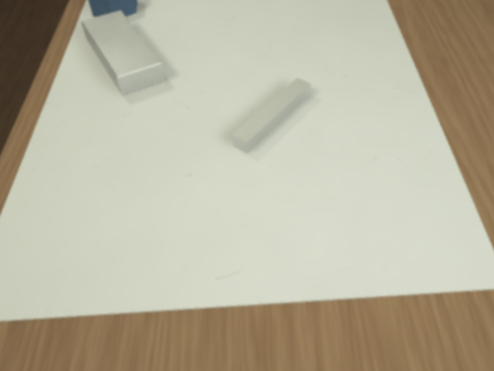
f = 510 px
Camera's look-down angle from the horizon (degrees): 49 deg
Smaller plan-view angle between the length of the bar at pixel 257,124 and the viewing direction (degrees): 41 deg
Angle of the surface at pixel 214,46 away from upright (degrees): 90 deg
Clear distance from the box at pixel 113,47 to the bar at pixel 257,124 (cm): 8.7 centimeters
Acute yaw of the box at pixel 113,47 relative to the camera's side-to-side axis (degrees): 61 deg
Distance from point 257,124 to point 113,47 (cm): 13.9 centimeters
